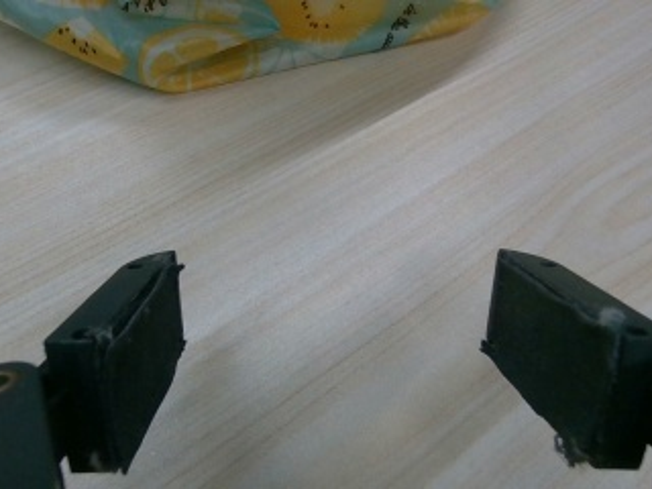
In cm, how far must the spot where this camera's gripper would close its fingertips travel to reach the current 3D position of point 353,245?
2.7

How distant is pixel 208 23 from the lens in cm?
14.8

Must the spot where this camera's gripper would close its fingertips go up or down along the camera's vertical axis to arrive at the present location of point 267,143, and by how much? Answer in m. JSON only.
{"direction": "up", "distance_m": 0.043}

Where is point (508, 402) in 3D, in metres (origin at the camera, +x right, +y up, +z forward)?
(0.050, -0.043, 0.123)

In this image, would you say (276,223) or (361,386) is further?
(276,223)

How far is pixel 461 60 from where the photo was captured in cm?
18.2

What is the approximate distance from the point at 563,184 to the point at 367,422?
0.107 meters

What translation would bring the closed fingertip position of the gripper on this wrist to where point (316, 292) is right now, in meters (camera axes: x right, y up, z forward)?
(-0.006, -0.007, 0.018)

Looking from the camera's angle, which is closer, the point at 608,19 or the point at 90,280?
the point at 90,280

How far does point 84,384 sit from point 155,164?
10.0cm

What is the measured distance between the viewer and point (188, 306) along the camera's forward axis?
0.413 ft

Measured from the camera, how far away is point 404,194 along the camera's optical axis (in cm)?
15.0

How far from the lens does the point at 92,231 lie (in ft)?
0.437

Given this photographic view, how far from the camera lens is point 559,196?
156 millimetres

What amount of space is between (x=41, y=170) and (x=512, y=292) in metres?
0.145

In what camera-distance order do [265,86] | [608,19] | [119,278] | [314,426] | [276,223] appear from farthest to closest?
[608,19] > [265,86] > [276,223] > [314,426] > [119,278]

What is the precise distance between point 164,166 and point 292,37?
0.218 ft

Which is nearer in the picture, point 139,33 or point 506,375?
point 506,375

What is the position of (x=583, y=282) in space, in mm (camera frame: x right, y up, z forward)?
(45, -7, 80)

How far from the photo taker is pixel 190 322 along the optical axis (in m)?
0.124

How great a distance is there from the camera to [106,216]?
136 millimetres

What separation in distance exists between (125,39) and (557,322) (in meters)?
0.154

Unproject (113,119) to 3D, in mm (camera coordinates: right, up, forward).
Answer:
(-76, 45, 153)

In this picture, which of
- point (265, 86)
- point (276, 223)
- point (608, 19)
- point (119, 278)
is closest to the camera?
point (119, 278)

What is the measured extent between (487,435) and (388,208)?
72mm

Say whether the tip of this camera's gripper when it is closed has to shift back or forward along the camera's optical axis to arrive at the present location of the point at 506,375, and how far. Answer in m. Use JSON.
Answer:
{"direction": "back", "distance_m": 0.022}

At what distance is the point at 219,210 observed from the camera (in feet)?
0.462
